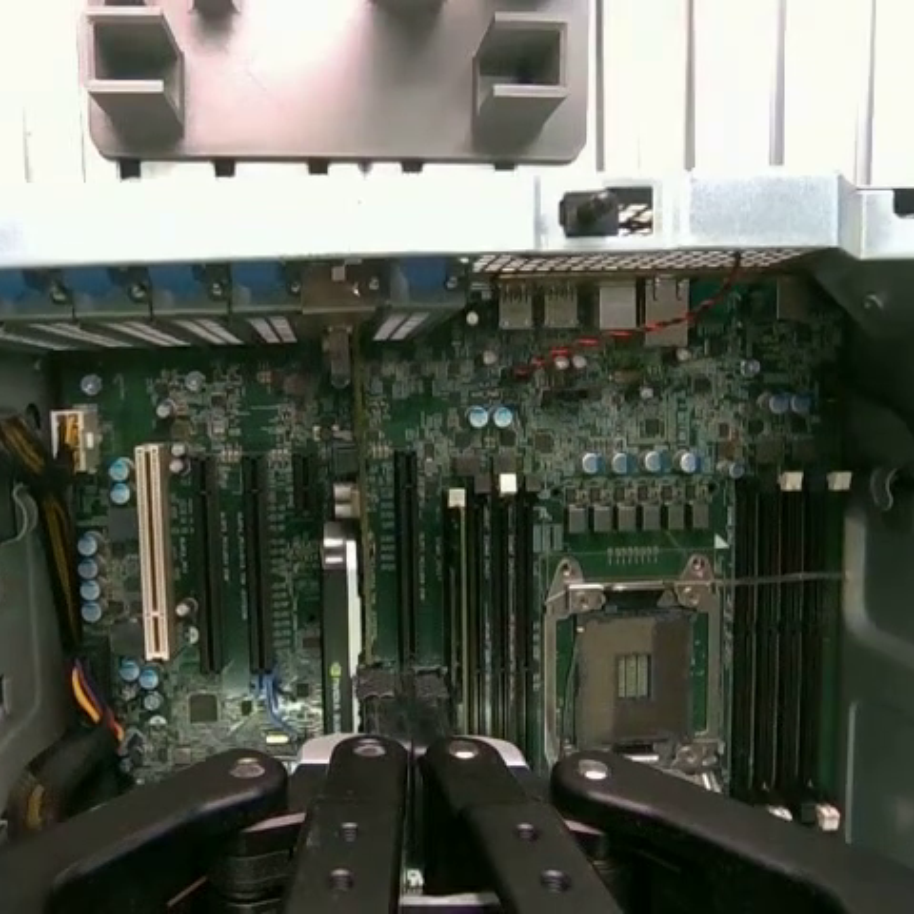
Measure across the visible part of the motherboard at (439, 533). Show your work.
Physical span ~ 31.7 cm
Opposite edges: (78, 526), (838, 541)
Apparent span = sqrt((838 - 78)**2 + (541 - 526)**2) = 760 px
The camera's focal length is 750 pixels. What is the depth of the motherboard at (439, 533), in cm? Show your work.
Distance from the camera = focal length * physical span / apparent span = 750 * 31.7 / 760 = 31.3 cm
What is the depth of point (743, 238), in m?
0.16
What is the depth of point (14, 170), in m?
0.31
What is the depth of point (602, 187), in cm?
15.5
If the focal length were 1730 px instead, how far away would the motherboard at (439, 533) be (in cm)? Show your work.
Distance from the camera = focal length * physical span / apparent span = 1730 * 31.7 / 760 = 72.2 cm
